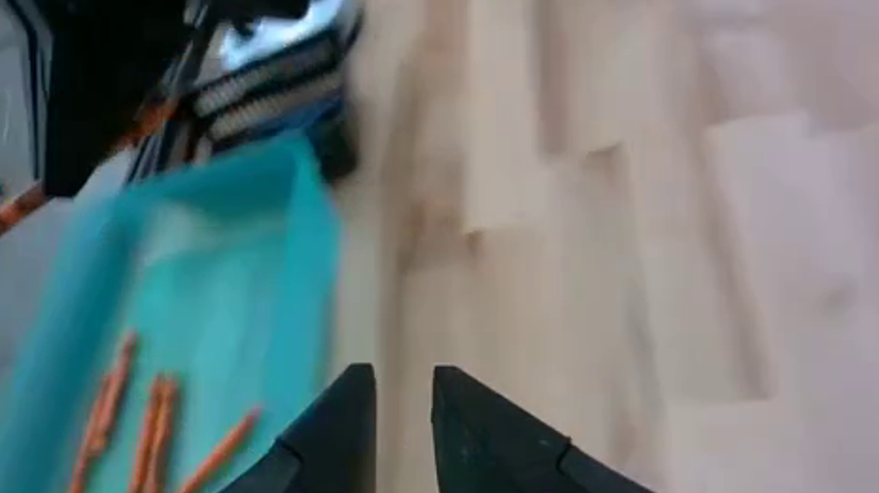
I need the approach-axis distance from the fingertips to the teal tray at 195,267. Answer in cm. Around 32cm.
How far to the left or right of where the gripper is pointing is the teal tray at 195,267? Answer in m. 0.12m to the left.
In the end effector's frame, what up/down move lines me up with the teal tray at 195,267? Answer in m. 0.08m down.
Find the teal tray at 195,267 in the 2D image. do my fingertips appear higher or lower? Lower.
